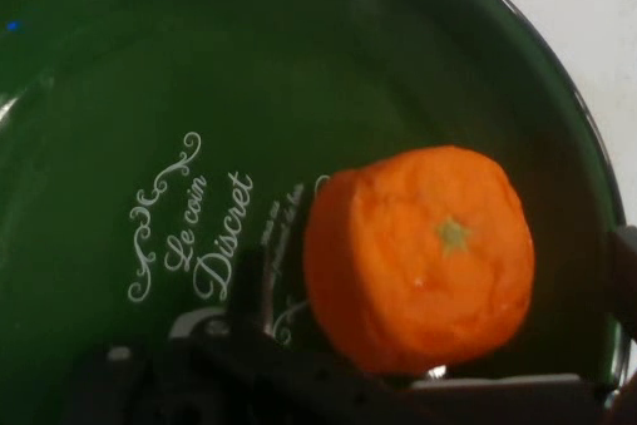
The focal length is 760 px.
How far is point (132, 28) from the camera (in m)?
0.247
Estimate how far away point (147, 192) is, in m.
0.235
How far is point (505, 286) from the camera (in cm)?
19.2
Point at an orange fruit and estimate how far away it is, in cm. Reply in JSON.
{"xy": [419, 258], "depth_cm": 18.9}
